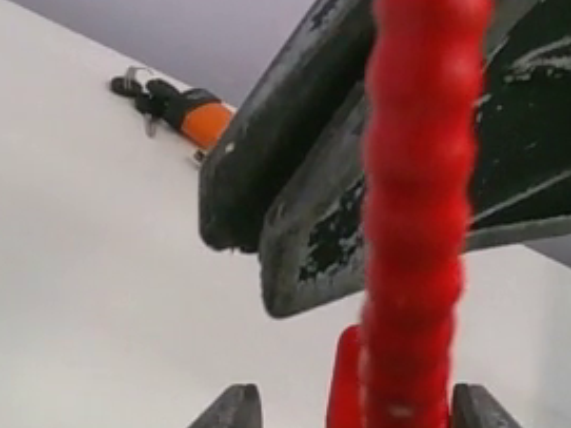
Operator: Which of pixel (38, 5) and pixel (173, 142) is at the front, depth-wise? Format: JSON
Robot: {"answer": "pixel (173, 142)"}
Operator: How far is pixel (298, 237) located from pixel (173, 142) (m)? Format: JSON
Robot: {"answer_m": 0.552}
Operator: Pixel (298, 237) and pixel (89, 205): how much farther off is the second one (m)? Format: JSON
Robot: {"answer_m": 0.446}
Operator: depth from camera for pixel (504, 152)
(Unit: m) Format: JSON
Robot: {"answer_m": 0.110}
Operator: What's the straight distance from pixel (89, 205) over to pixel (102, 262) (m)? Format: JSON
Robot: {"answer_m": 0.056}
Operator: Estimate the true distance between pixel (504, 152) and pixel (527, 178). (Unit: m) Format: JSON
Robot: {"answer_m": 0.006}
